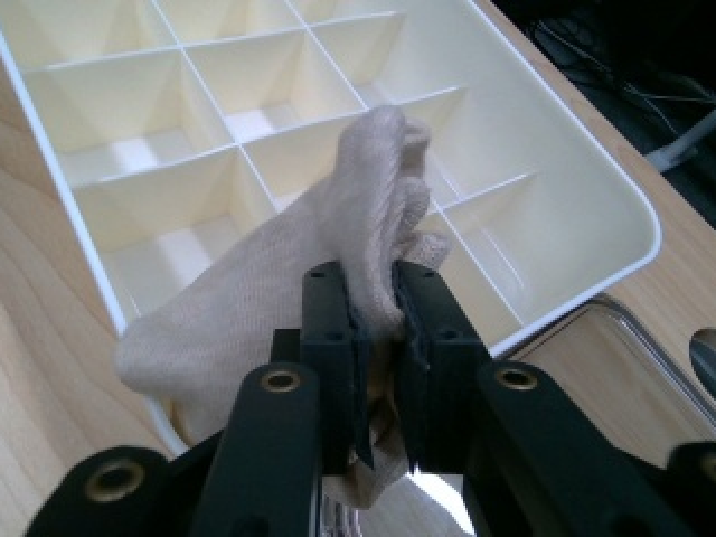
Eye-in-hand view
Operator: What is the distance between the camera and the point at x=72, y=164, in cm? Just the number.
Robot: 21.6
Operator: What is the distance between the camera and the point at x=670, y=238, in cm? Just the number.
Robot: 31.5
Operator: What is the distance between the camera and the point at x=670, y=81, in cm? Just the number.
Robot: 163.7
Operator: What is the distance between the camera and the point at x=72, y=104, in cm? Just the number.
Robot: 19.8
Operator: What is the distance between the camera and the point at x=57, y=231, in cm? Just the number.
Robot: 20.0
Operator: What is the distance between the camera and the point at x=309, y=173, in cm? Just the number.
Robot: 23.3
